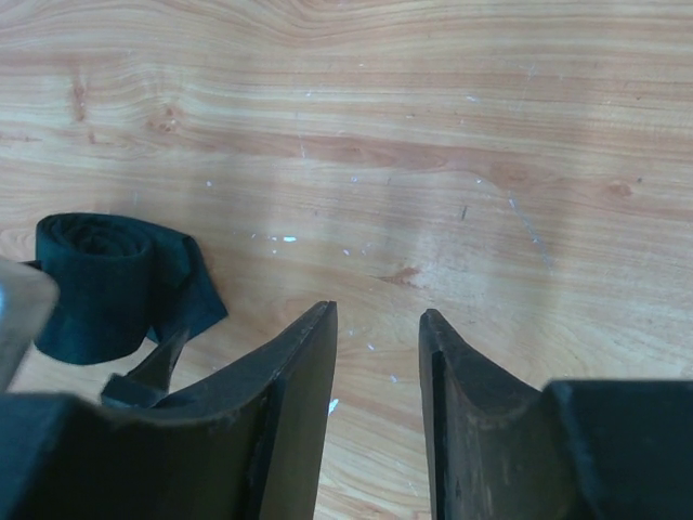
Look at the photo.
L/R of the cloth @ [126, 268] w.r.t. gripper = left
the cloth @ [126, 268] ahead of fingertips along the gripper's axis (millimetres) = 81
